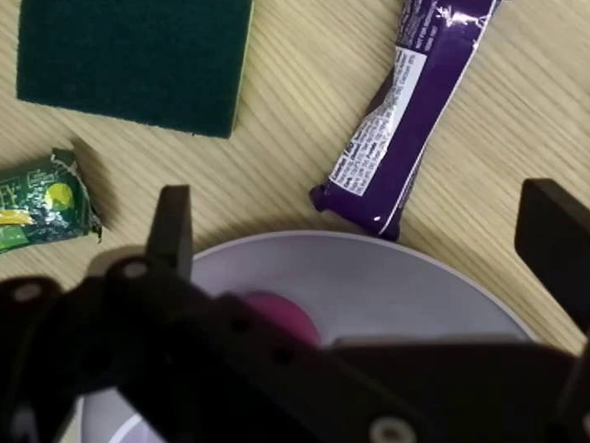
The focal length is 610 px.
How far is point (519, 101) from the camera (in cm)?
28.4
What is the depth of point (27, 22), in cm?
29.3
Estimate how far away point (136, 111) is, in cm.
29.3
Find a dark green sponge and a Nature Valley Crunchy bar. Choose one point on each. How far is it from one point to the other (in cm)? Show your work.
Dark green sponge: at (130, 38), depth ≈ 28.6 cm
Nature Valley Crunchy bar: at (22, 207), depth ≈ 30.6 cm
Gap in the image plane ≈ 10.0 cm
Depth gap = 30.6 − 28.6 = 2.0 cm
Straight-line distance = √(gap in the image plane² + depth gap²) = √(10.0² + 2.0²) = 10.2 cm
